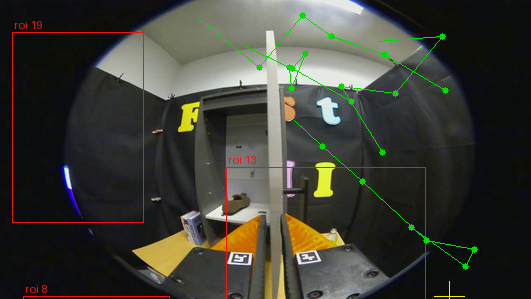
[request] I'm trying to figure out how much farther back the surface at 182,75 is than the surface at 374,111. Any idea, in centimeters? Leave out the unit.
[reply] 42.2
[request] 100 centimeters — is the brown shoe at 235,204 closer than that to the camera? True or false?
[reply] True.
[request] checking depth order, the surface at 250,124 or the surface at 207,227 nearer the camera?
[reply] surface at 207,227
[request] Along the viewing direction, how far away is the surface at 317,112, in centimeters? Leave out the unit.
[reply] 98.4
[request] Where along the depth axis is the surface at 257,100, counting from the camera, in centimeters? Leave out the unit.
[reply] 57.8
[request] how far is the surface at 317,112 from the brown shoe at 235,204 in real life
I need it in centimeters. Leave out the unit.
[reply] 89.3
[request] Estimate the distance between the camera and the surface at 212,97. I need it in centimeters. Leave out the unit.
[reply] 59.3
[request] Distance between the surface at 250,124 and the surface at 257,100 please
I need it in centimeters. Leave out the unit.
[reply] 27.3
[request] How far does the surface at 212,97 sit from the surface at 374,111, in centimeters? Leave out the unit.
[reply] 108.5
